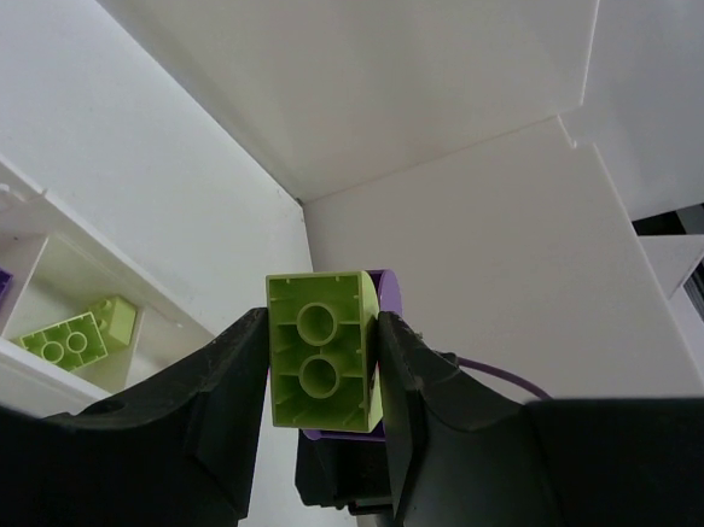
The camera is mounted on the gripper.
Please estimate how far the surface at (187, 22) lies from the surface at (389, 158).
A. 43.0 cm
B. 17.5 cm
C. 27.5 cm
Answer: A. 43.0 cm
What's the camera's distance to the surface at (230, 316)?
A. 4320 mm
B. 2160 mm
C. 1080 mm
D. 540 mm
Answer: D. 540 mm
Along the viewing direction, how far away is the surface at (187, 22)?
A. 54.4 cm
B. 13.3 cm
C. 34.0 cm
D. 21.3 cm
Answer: A. 54.4 cm
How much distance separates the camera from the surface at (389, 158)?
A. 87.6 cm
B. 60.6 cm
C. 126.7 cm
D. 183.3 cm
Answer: A. 87.6 cm
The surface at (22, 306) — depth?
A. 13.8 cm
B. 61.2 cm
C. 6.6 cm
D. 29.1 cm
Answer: D. 29.1 cm
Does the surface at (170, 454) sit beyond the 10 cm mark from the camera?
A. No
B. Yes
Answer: A. No
